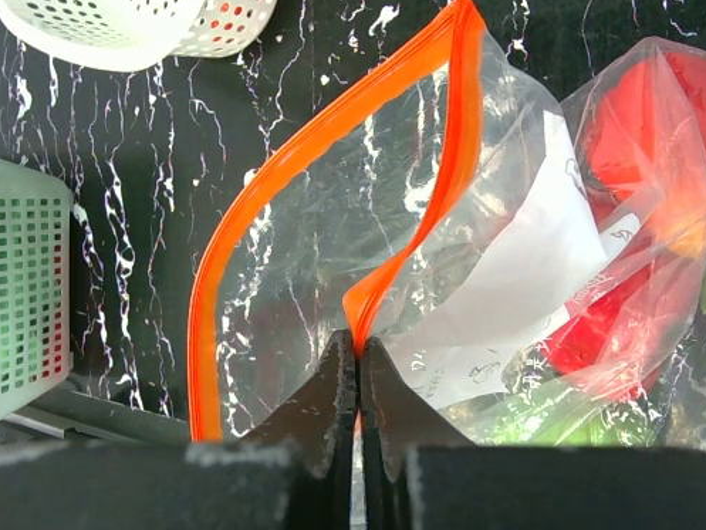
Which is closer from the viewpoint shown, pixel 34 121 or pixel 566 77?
pixel 566 77

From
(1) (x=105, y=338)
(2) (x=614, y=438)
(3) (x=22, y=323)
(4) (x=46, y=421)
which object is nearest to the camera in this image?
(2) (x=614, y=438)

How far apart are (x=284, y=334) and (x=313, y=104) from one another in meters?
0.161

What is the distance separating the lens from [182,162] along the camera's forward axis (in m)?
0.437

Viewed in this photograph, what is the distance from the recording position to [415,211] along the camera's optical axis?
338 mm

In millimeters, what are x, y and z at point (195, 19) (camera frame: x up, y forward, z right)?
(136, 311, -87)

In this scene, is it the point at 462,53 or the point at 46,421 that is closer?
the point at 462,53

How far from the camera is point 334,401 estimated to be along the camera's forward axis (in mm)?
96

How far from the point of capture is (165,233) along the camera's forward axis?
0.454 m

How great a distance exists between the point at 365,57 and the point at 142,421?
14.26 inches

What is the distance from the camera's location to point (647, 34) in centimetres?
26.1

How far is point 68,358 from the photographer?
534 millimetres

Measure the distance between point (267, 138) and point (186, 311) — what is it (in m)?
0.157

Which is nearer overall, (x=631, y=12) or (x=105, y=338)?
(x=631, y=12)

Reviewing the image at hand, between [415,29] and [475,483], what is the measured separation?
0.331 m

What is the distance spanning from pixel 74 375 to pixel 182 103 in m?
0.294

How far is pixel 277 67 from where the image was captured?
38.0cm

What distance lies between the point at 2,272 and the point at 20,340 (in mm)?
63

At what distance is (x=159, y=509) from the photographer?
3.2cm

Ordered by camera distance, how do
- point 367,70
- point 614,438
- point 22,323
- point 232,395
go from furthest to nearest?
point 22,323 → point 232,395 → point 367,70 → point 614,438

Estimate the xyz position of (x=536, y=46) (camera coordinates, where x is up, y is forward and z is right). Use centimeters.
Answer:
(11.4, 28.9, 9.6)

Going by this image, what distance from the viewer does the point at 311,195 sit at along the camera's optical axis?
1.236ft

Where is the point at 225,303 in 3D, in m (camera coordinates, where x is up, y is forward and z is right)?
(-0.029, 0.425, -0.097)
